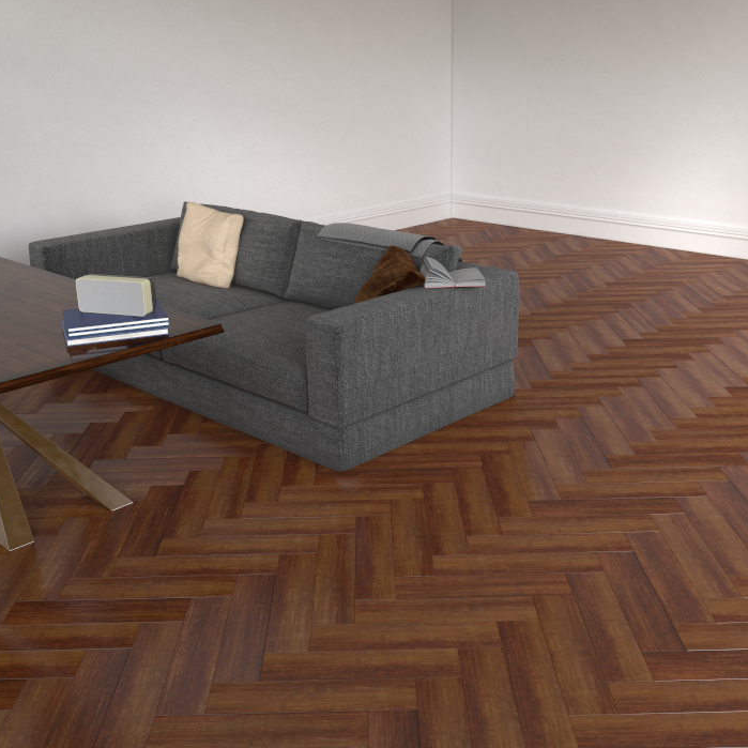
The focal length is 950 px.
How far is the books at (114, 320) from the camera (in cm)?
340.8
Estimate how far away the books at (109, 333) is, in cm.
340.6
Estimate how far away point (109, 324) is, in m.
3.404
